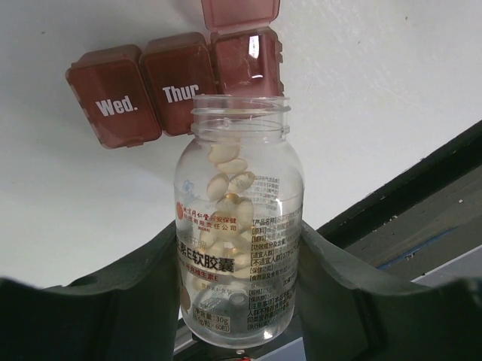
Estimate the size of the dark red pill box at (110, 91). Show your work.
Physical size ≈ 4.0 cm
Edge pixels: (100, 50), (124, 146)
Size in the image = sqrt((124 - 100)^2 + (146 - 50)^2) = 99 px
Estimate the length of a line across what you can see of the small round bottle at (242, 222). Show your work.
Physical size ≈ 4.6 cm
Edge pixels: (176, 222), (300, 222)
Size in the image = 300 - 176 = 124 px
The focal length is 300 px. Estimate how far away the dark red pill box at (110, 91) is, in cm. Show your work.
Distance from the camera = focal length * physical size / size in the image = 300 * 4.0 / 99 = 12.1 cm
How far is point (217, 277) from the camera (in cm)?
10.3
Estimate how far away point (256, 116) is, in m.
0.10
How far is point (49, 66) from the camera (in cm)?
13.0
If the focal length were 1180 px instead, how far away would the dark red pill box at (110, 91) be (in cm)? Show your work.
Distance from the camera = focal length * physical size / size in the image = 1180 * 4.0 / 99 = 47.7 cm
